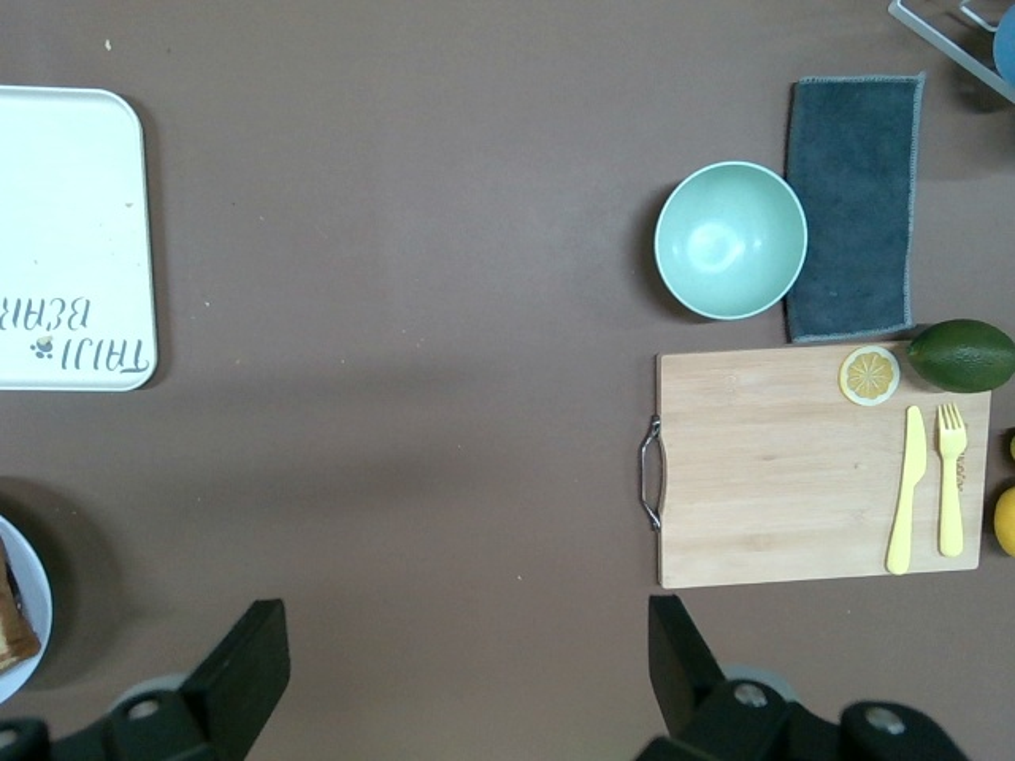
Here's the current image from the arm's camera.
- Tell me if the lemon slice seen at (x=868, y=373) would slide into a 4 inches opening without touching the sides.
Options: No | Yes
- Yes
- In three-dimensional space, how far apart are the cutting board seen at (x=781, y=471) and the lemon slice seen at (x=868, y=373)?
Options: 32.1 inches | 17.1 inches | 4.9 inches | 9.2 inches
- 4.9 inches
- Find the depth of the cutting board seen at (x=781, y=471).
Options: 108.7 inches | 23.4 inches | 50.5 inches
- 23.4 inches
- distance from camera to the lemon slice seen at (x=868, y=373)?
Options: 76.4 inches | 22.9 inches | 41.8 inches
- 22.9 inches
